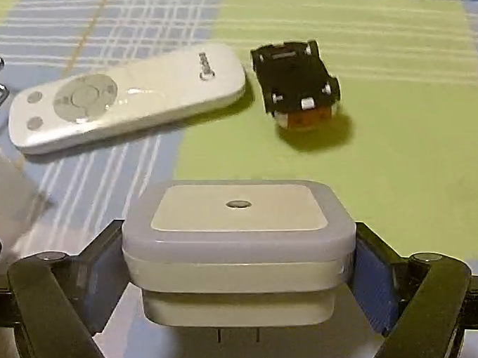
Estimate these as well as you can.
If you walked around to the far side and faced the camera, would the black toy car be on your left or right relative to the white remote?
Left
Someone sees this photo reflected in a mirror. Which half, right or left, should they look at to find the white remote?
Right
